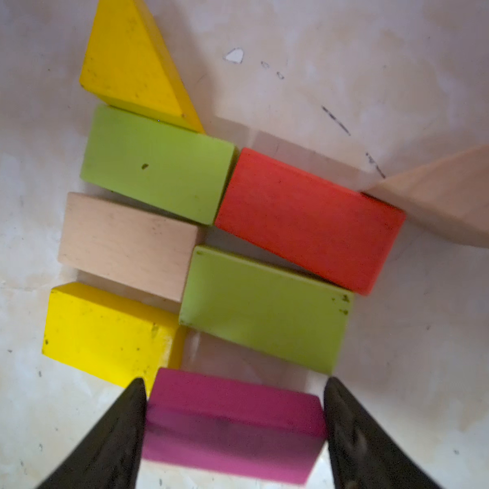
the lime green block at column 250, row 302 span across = 0.031 m
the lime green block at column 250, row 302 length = 0.061 m
